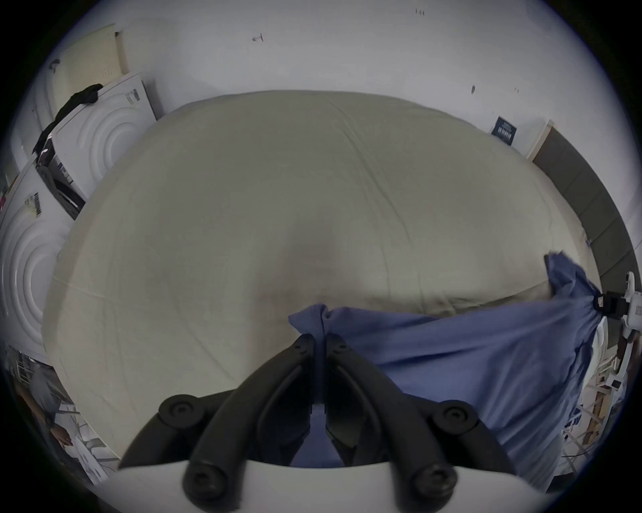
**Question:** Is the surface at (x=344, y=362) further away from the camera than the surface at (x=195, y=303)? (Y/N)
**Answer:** N

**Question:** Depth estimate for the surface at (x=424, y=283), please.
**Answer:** 17.7 centimetres

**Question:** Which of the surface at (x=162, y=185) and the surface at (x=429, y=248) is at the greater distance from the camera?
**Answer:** The surface at (x=162, y=185)

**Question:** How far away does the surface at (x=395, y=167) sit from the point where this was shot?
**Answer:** 26.5 centimetres

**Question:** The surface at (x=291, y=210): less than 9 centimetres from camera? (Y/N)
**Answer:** N

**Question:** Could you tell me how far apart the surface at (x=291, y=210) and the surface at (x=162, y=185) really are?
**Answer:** 26.3 centimetres

